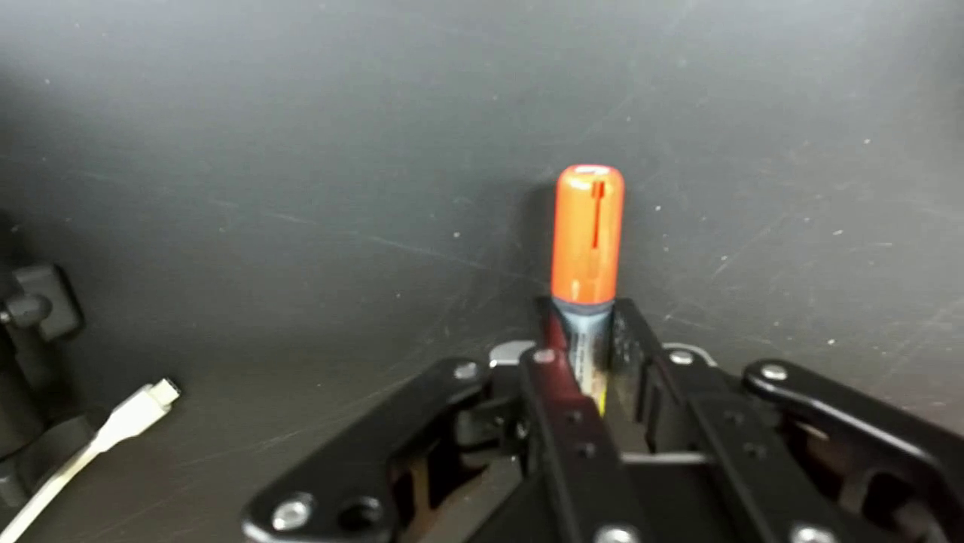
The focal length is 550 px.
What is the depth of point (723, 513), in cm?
8.4
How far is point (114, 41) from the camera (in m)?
0.157
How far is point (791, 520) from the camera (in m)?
0.073
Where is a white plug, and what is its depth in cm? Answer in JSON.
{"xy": [135, 413], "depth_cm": 18.8}
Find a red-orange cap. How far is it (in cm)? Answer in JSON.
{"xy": [587, 234], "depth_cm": 15.1}
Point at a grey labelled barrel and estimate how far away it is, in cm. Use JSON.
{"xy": [587, 338], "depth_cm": 16.2}
